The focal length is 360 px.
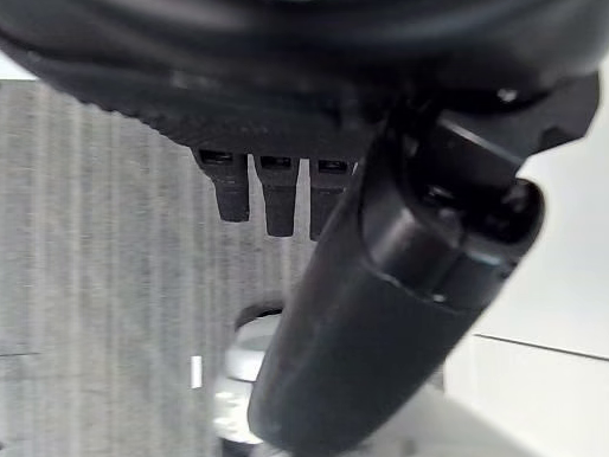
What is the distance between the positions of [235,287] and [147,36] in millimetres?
582

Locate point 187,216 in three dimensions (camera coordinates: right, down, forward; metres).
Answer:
(-0.195, -0.020, 0.624)

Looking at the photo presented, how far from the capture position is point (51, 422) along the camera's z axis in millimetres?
561

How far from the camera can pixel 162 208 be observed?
0.623 m

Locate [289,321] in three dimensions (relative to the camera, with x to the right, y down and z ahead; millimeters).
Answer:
(-3, 19, 73)

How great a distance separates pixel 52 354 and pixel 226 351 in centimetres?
25.7

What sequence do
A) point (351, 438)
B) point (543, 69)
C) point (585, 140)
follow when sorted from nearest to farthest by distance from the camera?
1. point (543, 69)
2. point (351, 438)
3. point (585, 140)

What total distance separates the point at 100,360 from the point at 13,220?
0.257 m

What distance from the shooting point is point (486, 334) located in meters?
0.501

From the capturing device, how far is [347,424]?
2.90 inches

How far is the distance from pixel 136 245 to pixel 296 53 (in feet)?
2.058

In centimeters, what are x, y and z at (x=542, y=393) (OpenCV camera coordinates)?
(27.1, 18.9, 38.2)

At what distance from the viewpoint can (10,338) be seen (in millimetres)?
577

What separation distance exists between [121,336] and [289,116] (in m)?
0.628

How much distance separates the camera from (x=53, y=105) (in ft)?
2.087

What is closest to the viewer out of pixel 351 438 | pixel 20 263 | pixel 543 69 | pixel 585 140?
pixel 543 69

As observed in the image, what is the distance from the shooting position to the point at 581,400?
32.6 cm

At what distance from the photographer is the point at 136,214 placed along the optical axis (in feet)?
2.031

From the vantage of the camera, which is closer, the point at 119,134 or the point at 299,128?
the point at 299,128

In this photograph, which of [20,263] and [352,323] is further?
[20,263]

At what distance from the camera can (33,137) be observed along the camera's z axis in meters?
0.626

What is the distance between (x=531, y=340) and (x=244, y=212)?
406mm

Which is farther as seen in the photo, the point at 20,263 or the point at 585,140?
the point at 20,263
